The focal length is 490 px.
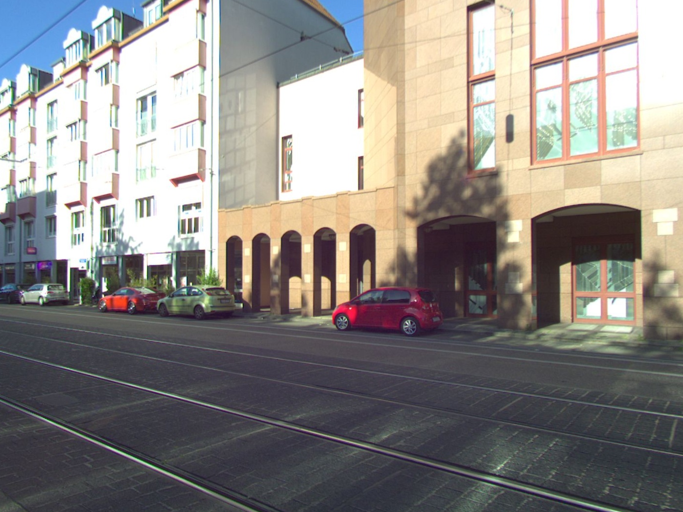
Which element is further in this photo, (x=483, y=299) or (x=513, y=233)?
(x=483, y=299)

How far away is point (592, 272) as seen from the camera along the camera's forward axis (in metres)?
17.5

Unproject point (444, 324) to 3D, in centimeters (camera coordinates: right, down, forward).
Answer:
(327, 216, 1621)

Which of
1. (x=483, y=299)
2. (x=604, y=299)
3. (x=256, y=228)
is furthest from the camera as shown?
(x=256, y=228)

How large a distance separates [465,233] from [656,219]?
6842 millimetres

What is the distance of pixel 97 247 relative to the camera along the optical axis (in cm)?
3050

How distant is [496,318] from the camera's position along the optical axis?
17.2 m

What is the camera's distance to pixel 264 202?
2173 centimetres

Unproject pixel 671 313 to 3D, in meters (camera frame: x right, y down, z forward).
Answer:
(8.31, 1.43, 13.42)

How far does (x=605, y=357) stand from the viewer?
9.93m

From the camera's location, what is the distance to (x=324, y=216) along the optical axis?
1975cm

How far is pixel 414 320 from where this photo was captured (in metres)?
14.9

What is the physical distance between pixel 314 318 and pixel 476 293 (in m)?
6.40

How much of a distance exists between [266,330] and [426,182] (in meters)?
7.60

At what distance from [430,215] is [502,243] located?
263 centimetres

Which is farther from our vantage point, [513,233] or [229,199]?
[229,199]

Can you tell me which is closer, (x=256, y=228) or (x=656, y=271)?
(x=656, y=271)

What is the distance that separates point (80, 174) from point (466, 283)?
85.2 ft

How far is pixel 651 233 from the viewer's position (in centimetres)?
1371

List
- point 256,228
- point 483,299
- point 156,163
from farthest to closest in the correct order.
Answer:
point 156,163 > point 256,228 > point 483,299

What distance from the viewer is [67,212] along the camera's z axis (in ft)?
108

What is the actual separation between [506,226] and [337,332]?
6300 mm

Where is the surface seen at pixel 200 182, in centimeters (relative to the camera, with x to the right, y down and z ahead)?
(-725, -366, 2443)
